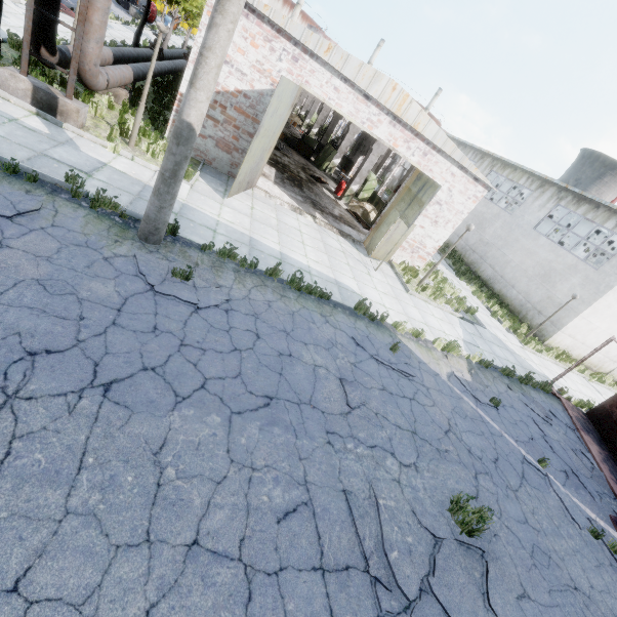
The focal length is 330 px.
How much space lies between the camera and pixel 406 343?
9.87 m

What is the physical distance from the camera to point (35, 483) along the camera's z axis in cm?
323

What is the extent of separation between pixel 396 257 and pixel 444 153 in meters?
4.92

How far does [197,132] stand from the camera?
5870 mm

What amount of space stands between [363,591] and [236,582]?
164 cm

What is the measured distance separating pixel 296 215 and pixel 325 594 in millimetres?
12033

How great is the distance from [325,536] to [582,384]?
19.9m

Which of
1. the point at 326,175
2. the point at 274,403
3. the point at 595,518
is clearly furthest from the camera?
the point at 326,175

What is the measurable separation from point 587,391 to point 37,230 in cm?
2333

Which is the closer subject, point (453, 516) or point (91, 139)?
point (453, 516)

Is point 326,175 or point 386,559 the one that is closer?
point 386,559

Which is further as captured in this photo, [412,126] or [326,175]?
[326,175]

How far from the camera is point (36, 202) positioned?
19.5 feet

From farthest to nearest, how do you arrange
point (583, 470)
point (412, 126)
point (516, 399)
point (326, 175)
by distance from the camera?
1. point (326, 175)
2. point (412, 126)
3. point (516, 399)
4. point (583, 470)

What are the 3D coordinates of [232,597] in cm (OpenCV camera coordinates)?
(-76, 290, 337)

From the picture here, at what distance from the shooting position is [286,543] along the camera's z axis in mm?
3999

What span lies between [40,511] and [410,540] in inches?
182

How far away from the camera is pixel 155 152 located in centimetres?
1031

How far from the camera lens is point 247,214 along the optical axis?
1086 centimetres

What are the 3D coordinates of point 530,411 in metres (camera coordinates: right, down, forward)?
(7.50, 3.46, 11.02)

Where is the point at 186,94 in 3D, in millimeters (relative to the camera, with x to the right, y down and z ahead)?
(-2059, -3605, 5487)

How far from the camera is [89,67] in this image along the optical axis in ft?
28.8

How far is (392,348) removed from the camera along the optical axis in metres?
8.94
